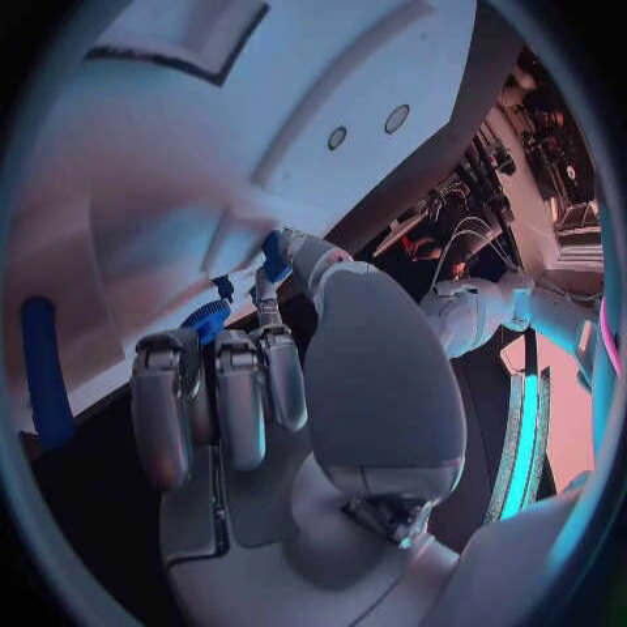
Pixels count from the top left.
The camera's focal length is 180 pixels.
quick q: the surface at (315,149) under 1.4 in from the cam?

nope

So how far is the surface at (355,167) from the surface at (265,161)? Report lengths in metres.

~0.080 m

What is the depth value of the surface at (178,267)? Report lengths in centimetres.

~8.9 cm

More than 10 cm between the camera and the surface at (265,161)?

nope

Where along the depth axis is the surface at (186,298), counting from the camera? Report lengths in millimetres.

~124 mm

